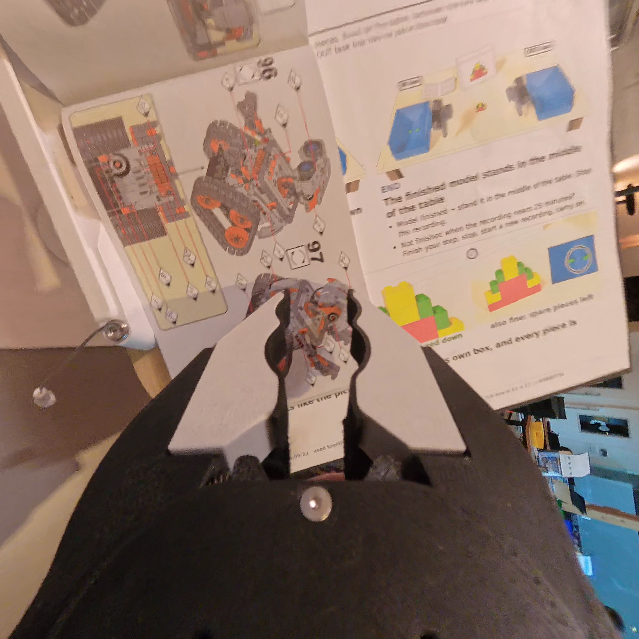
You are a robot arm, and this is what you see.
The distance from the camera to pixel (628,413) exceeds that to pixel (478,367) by 479.5 cm.
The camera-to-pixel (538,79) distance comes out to 14.7 cm.
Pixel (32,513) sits 22.5 cm from the camera.
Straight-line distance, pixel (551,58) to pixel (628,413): 762.0 cm.
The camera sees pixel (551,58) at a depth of 14.6 cm.
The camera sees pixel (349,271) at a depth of 15.4 cm.
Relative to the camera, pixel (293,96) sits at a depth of 13.2 cm.
